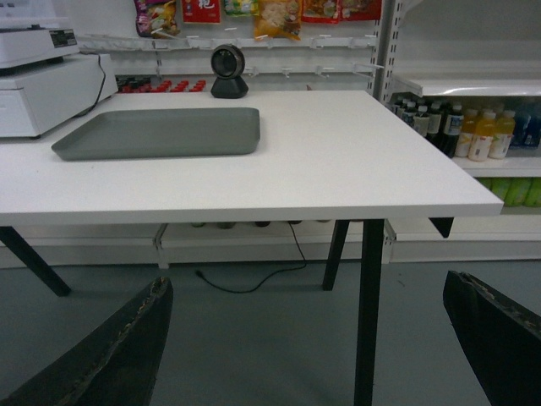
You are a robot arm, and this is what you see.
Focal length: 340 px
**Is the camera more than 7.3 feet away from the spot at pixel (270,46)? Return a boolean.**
False

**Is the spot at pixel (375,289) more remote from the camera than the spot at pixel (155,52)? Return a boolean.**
False

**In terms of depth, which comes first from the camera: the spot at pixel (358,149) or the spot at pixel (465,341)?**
The spot at pixel (465,341)

